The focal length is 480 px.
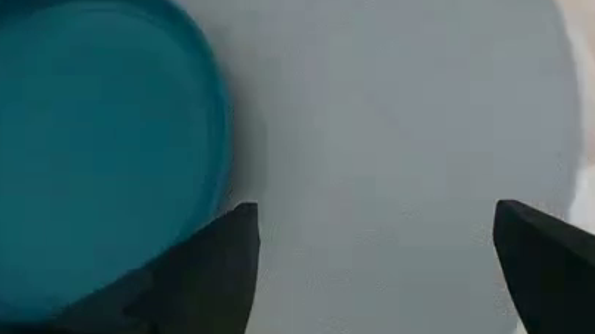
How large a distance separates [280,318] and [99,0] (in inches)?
8.02

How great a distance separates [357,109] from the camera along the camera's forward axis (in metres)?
0.25

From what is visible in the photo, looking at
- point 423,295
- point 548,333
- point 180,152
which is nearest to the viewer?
point 548,333

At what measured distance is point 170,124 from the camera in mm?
263

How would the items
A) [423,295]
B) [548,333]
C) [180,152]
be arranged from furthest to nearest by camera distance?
1. [180,152]
2. [423,295]
3. [548,333]

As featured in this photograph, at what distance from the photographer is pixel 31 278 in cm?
26.8

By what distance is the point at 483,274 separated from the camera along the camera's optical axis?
0.735 feet

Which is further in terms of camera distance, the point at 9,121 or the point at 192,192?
the point at 9,121

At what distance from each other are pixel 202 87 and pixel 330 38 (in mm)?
74

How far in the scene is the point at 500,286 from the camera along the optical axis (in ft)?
0.73

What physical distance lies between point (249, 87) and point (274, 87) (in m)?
0.01

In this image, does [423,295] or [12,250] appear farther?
[12,250]

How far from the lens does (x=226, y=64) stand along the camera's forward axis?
0.896ft

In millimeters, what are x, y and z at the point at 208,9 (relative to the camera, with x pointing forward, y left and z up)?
(281, 52, 93)

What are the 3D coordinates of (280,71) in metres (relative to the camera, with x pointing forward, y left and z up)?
(0.264, 0.009, 0.053)

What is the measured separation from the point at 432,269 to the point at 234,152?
119 mm

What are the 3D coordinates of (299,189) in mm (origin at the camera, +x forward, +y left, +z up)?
(252, -2, -11)

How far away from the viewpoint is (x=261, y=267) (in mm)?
250

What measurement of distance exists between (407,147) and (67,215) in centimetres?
18.7

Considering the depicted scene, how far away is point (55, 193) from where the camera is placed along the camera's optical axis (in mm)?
274

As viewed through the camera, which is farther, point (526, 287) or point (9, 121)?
point (9, 121)

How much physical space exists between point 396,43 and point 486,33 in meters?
0.05

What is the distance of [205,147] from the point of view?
0.25 metres
